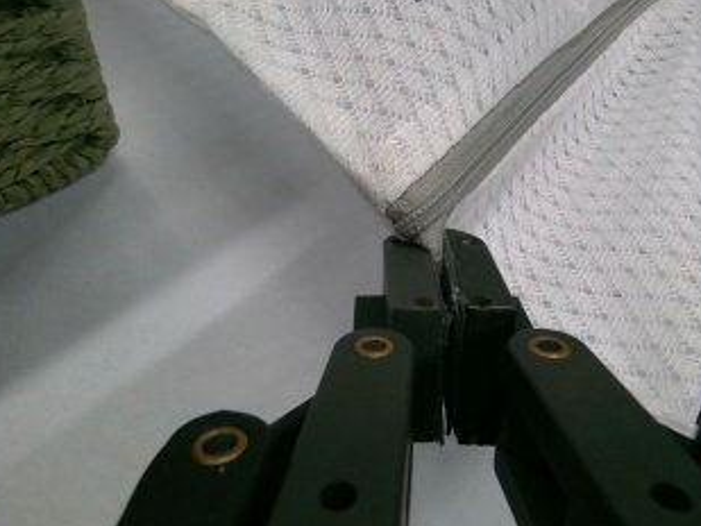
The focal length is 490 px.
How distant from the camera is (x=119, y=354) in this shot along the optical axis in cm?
10.9

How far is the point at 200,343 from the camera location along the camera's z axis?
0.114m

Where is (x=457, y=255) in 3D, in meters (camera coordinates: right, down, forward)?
(0.020, -0.001, 0.092)

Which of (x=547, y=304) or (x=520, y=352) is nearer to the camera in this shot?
(x=520, y=352)

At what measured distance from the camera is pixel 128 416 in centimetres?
10.4

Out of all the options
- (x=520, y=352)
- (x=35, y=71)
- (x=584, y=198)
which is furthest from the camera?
(x=584, y=198)

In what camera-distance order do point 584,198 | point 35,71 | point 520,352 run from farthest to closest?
point 584,198, point 35,71, point 520,352

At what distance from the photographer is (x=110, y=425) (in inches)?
4.03

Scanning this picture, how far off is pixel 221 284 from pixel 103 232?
1.20 inches

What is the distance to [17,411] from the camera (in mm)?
100

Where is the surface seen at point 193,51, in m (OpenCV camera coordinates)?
(-0.049, -0.066, 0.157)

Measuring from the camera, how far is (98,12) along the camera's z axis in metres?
0.154

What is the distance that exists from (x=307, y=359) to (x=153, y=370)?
0.111 ft

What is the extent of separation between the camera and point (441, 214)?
0.339 feet

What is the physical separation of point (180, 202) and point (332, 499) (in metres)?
0.098

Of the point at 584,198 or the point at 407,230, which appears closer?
the point at 407,230

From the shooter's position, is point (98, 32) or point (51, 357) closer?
point (51, 357)

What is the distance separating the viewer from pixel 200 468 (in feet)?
0.180

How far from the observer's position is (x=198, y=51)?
15.7cm

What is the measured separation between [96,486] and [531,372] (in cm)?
8.5

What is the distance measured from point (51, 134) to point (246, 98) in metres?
0.058

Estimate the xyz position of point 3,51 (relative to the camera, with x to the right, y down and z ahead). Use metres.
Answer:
(-0.062, -0.038, 0.091)
